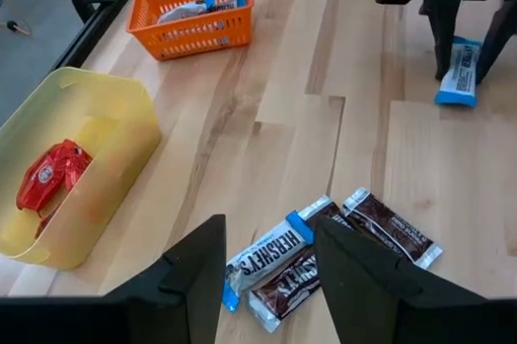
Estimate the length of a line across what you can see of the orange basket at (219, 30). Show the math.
Actual size ≈ 14.7 cm
Edge pixels: (128, 23), (250, 23)
Size in the image = 250 − 128 = 122 px
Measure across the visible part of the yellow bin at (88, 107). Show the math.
Actual size ≈ 13.9 cm
Edge pixels: (0, 128), (119, 202)
Size in the image = √((119 − 0)² + (202 − 128)²) = 140 px
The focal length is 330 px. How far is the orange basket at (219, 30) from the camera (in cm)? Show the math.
Distance from the camera = focal length × actual size / size in the image = 330 × 14.7 / 122 = 39.8 cm
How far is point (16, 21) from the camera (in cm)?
233.8
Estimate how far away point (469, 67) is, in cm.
30.9
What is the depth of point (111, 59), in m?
0.45
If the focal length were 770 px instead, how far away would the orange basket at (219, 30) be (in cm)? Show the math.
Distance from the camera = focal length × actual size / size in the image = 770 × 14.7 / 122 = 92.8 cm
